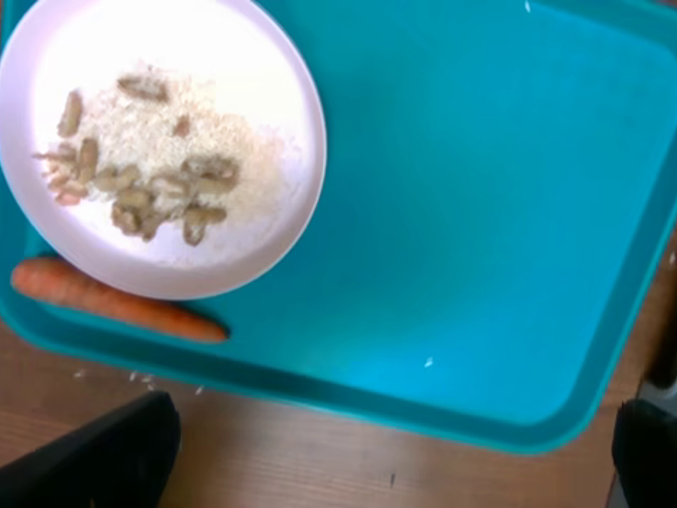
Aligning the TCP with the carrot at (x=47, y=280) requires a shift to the left.
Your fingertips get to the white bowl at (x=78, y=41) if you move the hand 18.3 cm to the left, 6.8 cm up and 21.6 cm forward.
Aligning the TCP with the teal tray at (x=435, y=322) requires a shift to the right.
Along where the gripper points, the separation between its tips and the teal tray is 19.4 cm.
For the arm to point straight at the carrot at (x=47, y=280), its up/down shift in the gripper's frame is 6.1 cm down.
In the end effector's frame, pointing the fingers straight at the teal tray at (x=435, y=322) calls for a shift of 2.6 cm to the right and 10.9 cm down.
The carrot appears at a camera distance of 27.2 cm.
